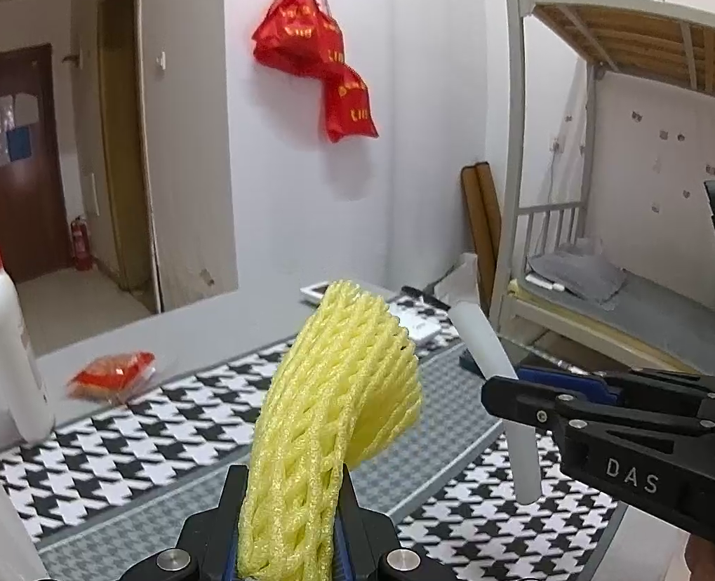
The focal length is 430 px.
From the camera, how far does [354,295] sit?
0.527ft

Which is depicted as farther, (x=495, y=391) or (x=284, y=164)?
(x=284, y=164)

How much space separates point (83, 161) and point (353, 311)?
350.6 centimetres

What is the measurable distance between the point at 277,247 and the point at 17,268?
280.6cm

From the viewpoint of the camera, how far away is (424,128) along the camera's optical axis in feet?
6.347

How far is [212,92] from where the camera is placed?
129.2cm

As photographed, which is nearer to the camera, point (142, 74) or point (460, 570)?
point (460, 570)

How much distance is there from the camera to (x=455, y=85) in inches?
80.25

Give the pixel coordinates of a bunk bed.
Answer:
(702, 52)

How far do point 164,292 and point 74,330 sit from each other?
0.648 m

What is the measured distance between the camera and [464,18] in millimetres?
1962

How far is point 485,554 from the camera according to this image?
219mm

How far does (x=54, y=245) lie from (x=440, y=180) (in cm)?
308.3

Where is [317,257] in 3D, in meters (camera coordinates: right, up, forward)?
(-0.153, 0.128, 1.681)

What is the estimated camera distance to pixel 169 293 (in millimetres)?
1994

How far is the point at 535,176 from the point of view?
2.193 metres

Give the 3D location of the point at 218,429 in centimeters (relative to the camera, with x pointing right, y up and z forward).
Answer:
(-10.9, -10.9, 31.6)

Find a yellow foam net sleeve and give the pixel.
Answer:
[329,411]
